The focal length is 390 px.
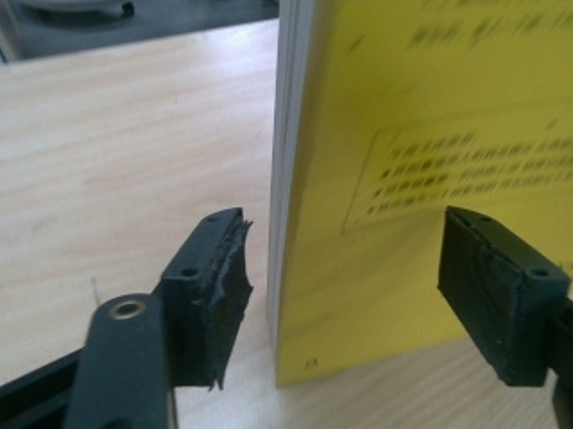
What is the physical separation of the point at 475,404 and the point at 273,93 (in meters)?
0.28

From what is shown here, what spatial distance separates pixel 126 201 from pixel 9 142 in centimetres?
11.1

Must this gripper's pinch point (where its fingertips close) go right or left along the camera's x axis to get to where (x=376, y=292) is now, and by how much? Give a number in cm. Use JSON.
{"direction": "right", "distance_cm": 1.8}

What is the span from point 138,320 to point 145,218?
0.648 ft

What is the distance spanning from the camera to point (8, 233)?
23.8 cm

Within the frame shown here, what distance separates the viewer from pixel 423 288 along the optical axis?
0.15m

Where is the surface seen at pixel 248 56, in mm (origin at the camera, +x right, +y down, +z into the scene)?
(-38, -159, 390)

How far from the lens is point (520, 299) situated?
0.07 meters

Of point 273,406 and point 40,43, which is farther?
point 40,43

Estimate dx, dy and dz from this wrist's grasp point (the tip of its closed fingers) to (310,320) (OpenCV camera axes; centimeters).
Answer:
(-0.6, 3.2, 3.0)

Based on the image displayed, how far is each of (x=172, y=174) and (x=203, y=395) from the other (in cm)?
15.3

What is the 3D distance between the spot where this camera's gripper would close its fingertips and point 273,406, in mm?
109

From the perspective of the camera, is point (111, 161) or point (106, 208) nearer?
point (106, 208)

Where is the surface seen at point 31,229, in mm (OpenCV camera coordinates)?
(-154, 9, 240)

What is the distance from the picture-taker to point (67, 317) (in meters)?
0.21

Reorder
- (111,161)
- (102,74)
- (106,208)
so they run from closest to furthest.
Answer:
(106,208), (111,161), (102,74)

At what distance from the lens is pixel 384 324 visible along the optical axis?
169mm

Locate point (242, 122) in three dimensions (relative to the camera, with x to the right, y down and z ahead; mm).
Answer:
(-35, -75, 319)

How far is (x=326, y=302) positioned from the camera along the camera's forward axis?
5.21 inches

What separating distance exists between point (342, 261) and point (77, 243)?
18.9 centimetres

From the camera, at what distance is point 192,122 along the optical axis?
317 millimetres

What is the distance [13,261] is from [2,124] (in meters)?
0.14

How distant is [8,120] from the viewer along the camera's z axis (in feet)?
1.01

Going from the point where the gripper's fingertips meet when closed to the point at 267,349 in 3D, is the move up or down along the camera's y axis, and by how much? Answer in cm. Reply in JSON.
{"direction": "down", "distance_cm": 6.1}

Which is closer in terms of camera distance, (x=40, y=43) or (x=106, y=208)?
(x=106, y=208)

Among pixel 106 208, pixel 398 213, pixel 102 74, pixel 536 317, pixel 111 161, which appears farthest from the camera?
pixel 102 74

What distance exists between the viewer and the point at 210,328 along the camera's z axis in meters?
0.07
